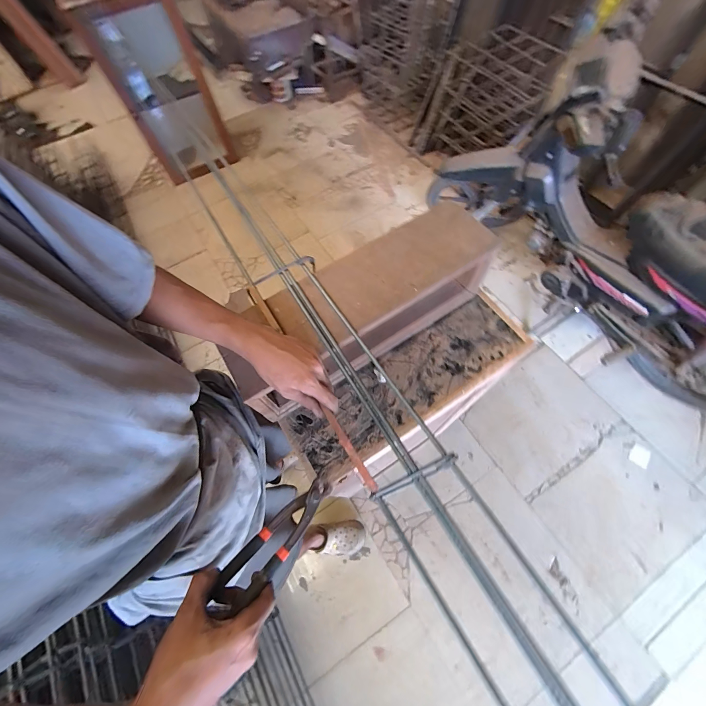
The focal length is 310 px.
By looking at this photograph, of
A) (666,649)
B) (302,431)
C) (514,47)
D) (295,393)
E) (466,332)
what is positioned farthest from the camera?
(514,47)

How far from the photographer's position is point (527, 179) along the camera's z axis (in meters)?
1.298

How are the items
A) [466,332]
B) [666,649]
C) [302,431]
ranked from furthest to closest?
[666,649] → [466,332] → [302,431]

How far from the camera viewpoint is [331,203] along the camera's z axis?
217.9cm

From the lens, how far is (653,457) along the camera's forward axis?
1.363 metres

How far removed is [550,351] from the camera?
1.586 meters

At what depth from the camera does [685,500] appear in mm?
1293

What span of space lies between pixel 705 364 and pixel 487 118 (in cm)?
164.1

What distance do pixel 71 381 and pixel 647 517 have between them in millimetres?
1851

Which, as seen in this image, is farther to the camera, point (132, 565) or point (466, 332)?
point (466, 332)

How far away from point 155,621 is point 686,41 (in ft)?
10.602

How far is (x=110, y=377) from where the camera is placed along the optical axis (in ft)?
0.841

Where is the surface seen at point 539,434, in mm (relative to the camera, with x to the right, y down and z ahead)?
(841, 366, 1416)

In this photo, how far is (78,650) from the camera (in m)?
0.611

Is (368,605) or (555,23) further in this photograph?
(555,23)

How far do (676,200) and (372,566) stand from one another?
65.73 inches

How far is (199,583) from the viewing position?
1.027 ft

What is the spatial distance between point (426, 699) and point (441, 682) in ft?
0.237

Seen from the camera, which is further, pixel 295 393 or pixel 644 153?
pixel 644 153

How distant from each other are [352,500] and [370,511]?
0.276 feet

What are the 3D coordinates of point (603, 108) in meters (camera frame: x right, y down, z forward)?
(0.707, -0.689, 0.888)

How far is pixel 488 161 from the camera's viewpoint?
1394 mm

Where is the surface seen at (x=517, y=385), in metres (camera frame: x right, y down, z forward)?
(0.784, 0.153, 1.503)
